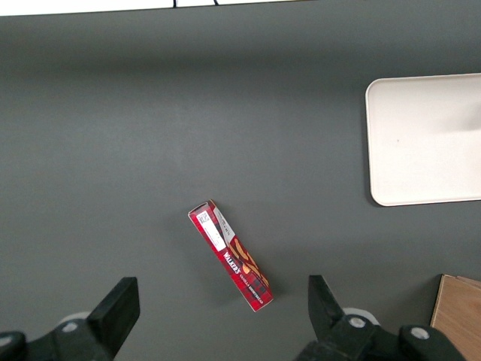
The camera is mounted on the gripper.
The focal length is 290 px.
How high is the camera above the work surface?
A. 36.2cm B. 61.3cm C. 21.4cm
B
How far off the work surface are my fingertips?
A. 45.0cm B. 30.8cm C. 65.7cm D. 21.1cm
A
